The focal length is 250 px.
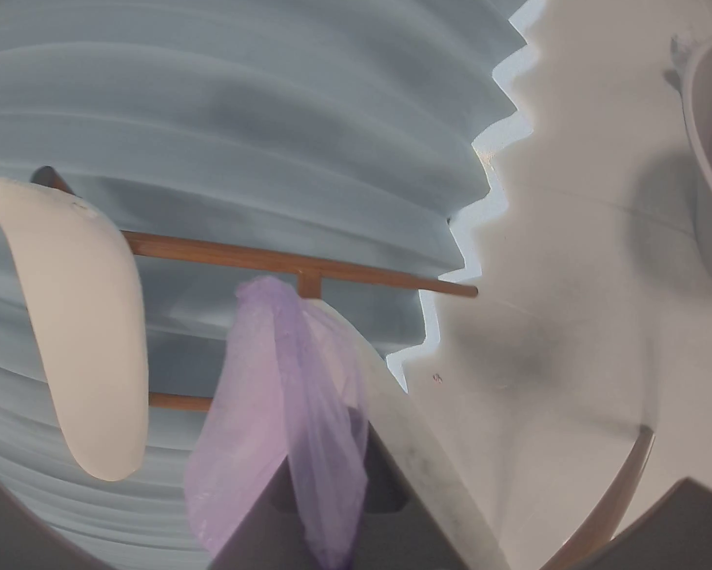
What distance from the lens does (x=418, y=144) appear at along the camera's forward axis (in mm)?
386

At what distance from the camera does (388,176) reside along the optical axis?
455mm

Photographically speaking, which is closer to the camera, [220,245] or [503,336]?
[220,245]

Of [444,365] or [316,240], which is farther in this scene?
[444,365]

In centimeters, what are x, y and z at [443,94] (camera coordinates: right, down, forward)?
(18.4, -38.1, 42.4)

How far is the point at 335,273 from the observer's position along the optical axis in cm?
36.4

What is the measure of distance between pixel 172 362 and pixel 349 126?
0.54m

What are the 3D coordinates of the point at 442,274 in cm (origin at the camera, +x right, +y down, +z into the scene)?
(19.7, -2.5, 56.4)

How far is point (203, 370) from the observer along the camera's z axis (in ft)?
1.47

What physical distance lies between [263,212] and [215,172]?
96 millimetres

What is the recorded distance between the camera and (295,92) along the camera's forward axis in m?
0.28

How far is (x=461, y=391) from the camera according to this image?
1.760 ft

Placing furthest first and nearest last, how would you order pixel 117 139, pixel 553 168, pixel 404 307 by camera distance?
1. pixel 404 307
2. pixel 553 168
3. pixel 117 139

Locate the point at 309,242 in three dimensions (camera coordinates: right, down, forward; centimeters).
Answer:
(-7.4, -6.9, 40.0)

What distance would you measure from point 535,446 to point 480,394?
0.16m

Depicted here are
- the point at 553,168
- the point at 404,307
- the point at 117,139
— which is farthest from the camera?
the point at 404,307

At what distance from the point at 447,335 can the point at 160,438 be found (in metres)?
0.73

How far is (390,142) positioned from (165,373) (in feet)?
1.97

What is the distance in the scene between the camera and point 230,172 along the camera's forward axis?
0.33m

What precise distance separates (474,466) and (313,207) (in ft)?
2.00

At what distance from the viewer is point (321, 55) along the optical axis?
32.0 centimetres

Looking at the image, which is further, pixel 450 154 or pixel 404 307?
pixel 404 307

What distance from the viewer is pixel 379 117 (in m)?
0.35
